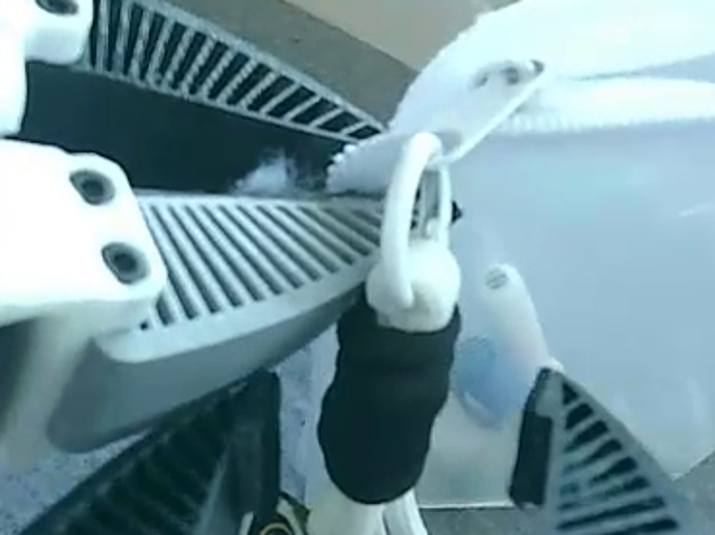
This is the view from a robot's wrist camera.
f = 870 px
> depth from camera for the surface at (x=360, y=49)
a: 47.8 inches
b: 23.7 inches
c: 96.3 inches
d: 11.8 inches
b
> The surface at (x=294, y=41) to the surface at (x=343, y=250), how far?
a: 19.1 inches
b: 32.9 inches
a
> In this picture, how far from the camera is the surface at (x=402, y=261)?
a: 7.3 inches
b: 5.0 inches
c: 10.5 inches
b
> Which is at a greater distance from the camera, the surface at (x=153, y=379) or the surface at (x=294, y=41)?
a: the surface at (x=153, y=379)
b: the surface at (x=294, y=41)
b
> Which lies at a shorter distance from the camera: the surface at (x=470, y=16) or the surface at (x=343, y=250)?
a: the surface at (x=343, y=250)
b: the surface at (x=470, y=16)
a
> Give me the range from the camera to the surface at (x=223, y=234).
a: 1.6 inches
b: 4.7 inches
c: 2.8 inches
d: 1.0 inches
b
